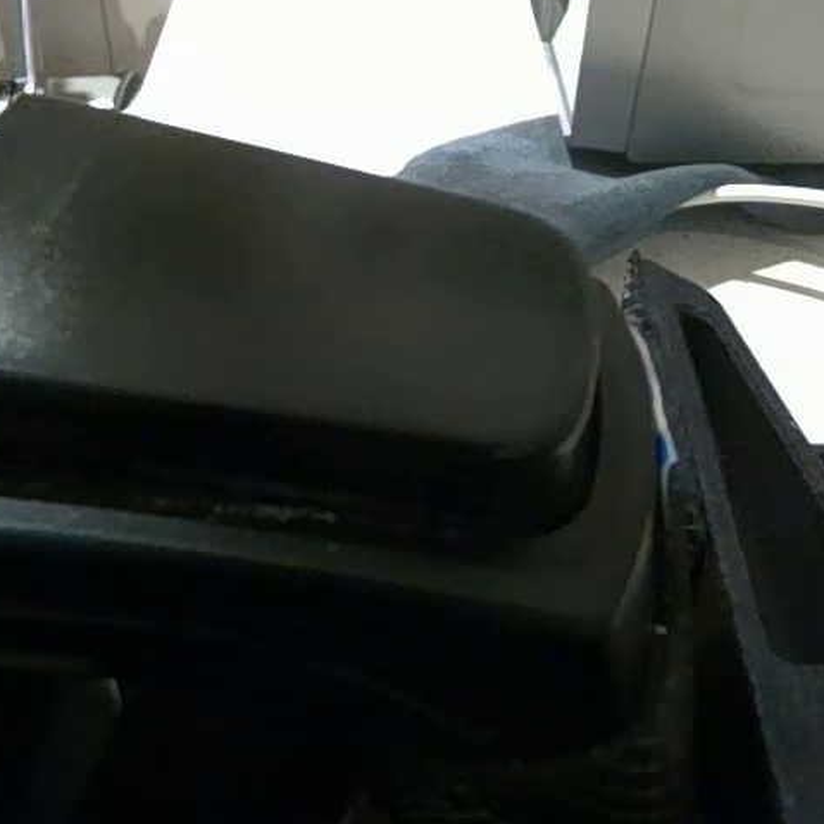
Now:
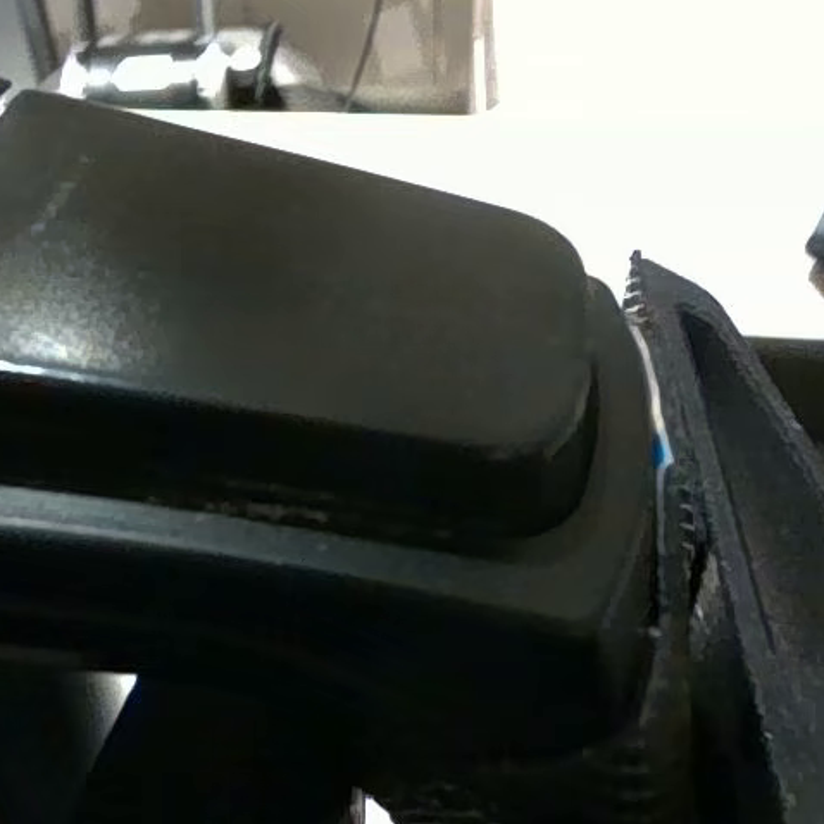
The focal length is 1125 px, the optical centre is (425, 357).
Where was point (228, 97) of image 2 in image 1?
hidden
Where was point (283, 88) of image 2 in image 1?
hidden
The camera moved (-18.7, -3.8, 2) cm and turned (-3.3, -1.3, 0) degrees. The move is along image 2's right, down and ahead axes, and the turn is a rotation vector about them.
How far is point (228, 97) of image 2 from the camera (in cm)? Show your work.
In image 1: hidden, so can't triangulate
Depth: about 130.9 cm
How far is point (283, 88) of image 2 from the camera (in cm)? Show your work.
In image 1: hidden, so can't triangulate
Depth: about 156.8 cm
